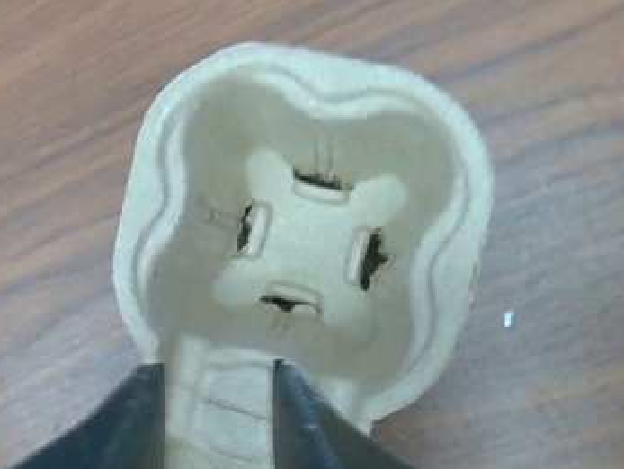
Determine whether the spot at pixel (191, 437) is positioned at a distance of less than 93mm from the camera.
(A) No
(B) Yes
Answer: (A)
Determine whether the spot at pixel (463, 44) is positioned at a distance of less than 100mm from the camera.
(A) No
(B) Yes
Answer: (A)
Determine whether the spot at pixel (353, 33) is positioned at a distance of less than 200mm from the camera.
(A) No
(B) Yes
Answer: (A)
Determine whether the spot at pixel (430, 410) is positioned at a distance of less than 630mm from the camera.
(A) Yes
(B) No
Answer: (A)
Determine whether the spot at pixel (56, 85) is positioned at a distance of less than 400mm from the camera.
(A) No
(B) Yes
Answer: (B)
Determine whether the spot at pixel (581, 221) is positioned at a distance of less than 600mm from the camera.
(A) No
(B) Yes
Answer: (B)
